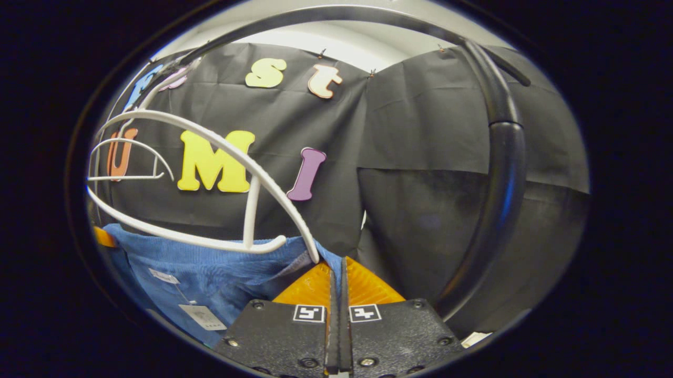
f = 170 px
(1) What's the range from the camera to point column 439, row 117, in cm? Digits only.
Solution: 47.0
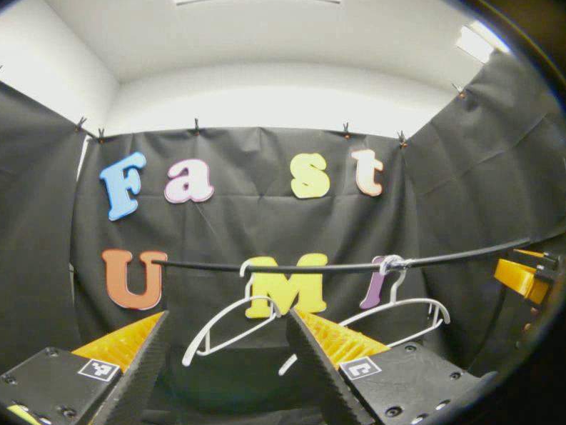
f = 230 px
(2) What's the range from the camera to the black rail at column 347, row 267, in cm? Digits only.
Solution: 34.5
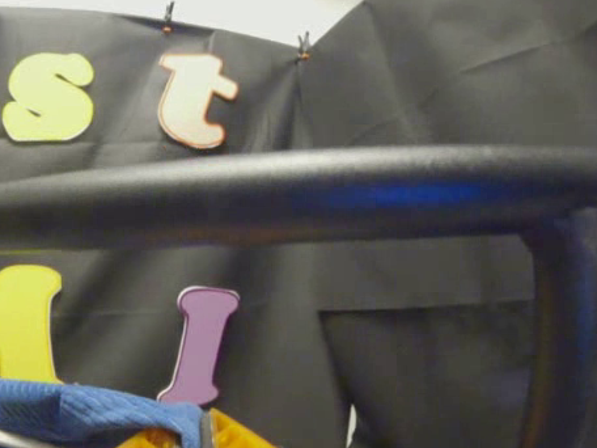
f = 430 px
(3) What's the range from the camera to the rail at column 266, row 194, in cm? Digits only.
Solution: 6.3
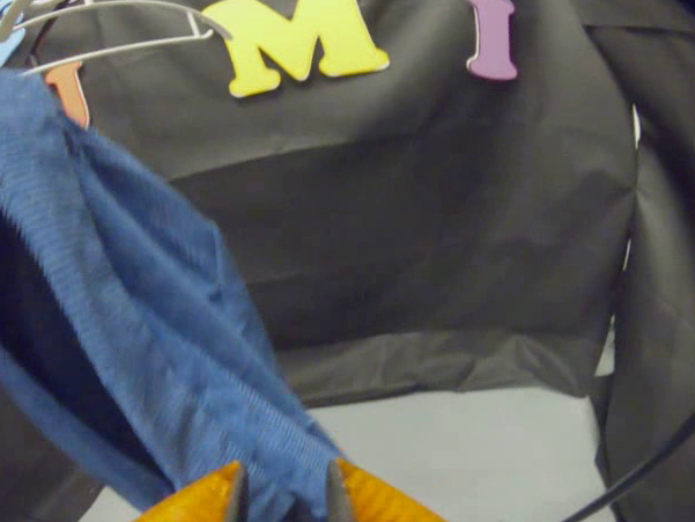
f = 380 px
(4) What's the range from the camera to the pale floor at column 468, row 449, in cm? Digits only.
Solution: 83.0
